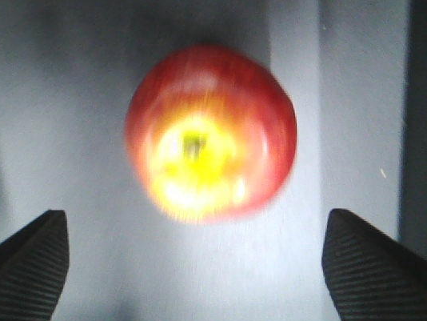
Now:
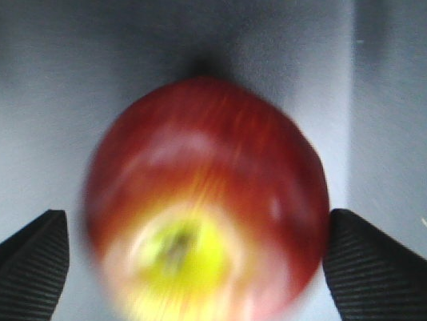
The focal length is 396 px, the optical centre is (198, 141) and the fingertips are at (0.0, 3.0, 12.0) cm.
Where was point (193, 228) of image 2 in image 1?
[204, 133]
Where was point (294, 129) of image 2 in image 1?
[270, 75]
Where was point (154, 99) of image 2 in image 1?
[175, 56]
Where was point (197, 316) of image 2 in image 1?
[207, 196]
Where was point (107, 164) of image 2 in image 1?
[144, 95]
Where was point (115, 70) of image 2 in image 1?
[141, 50]
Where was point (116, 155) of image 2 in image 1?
[150, 88]
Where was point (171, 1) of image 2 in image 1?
out of view
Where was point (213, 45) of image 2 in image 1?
[214, 31]
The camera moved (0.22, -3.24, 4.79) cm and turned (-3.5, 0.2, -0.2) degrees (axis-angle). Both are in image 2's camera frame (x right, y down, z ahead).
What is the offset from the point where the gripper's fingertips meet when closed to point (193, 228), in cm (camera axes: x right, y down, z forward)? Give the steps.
Match in image 1: (204, 133)
Lens distortion: small
With the camera's turn undone = (204, 133) rotated by (3.5, -0.2, 0.2) degrees = (203, 109)
Shift in y = 109 − 228 = -119 px
Pixels from centre = 109 − 141 = -32 px
Depth = (focal length × move down − pixels from centre × move ahead) / shift = (396 × (-3.24) − (-32) × 4.79) / (-119) = (-1283.04 − (-153.28)) / (-119) = -1129.76 / (-119) = 9.5 cm
Right of the camera = (x − centre x) × depth / focal length = (193 − 198) × 9.5 / 396 = -0.1 cm
Down from the camera = (y − centre y) × depth / focal length = (228 − 141) × 9.5 / 396 = 2.1 cm
Offset = (right, down, depth) − fingertips = (-0.1, 2.1, 9.5) − (0.0, 3.0, 12.0) = (-0.1, -0.9, -2.5) cm
Between the fingers? maybe
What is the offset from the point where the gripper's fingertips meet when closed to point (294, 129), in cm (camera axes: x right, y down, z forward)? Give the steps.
Match in image 1: (270, 75)
Lens distortion: small
With the camera's turn undone = (270, 75) rotated by (3.5, -0.2, 0.2) degrees = (270, 50)
Shift in y = 50 − 129 = -79 px
Pixels from centre = 50 − 141 = -91 px
Depth = (focal length × move down − pixels from centre × move ahead) / shift = (396 × (-3.24) − (-91) × 4.79) / (-79) = (-1283.04 − (-435.89)) / (-79) = -847.15 / (-79) = 10.7 cm
Right of the camera = (x − centre x) × depth / focal length = (294 − 198) × 10.7 / 396 = 2.6 cm
Down from the camera = (y − centre y) × depth / focal length = (129 − 141) × 10.7 / 396 = -0.3 cm
Offset = (right, down, depth) − fingertips = (2.6, -0.3, 10.7) − (0.0, 3.0, 12.0) = (2.6, -3.3, -1.3) cm
Between the fingers? no
